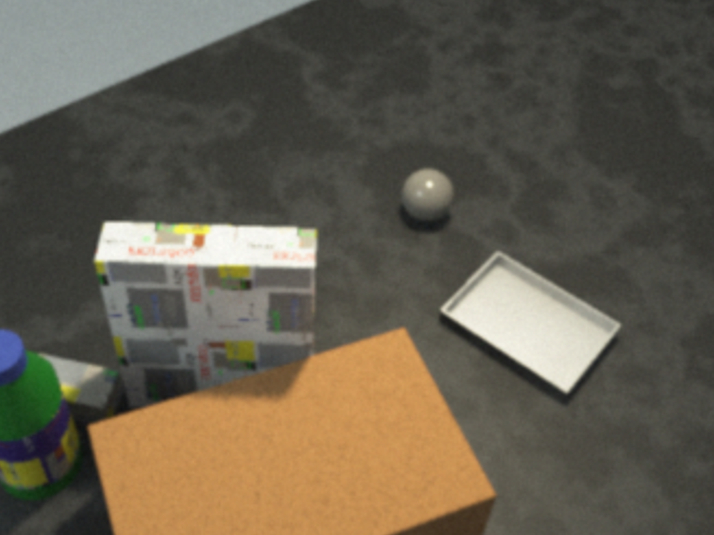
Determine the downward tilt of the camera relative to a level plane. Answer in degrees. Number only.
50
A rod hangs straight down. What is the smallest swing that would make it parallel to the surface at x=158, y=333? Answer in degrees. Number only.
0
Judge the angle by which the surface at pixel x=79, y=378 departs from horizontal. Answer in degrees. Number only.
0
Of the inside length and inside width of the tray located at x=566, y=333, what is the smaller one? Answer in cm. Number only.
7.5
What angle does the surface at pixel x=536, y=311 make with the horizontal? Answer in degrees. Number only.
0
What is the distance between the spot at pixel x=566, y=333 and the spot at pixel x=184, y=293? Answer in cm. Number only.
30.8
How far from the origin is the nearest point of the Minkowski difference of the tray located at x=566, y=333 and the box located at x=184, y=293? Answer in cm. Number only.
10.9
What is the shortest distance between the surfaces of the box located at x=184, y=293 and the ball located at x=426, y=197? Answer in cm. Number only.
16.9
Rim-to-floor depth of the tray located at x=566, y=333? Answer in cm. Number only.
1.2
